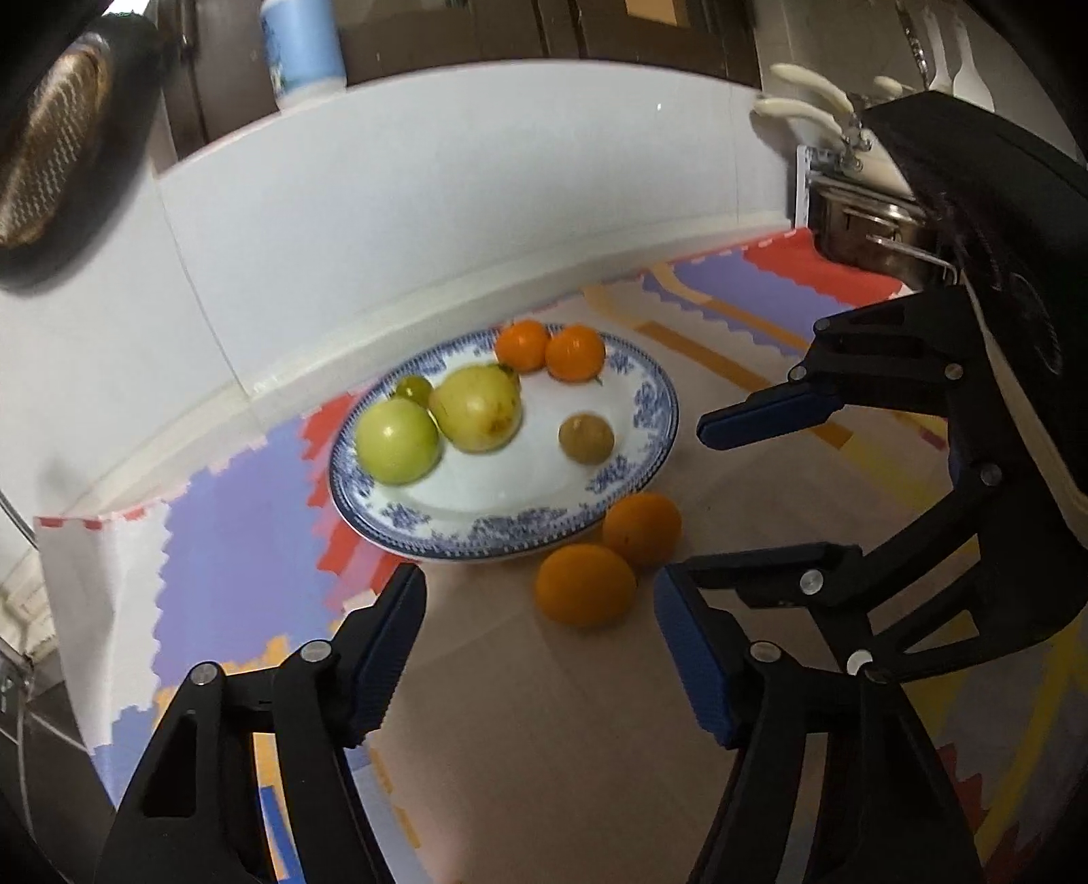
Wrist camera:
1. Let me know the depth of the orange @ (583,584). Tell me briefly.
145 mm.
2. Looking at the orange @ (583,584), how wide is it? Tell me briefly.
Looks like 37 mm.
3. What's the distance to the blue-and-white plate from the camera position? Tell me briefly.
I'd estimate 211 mm.
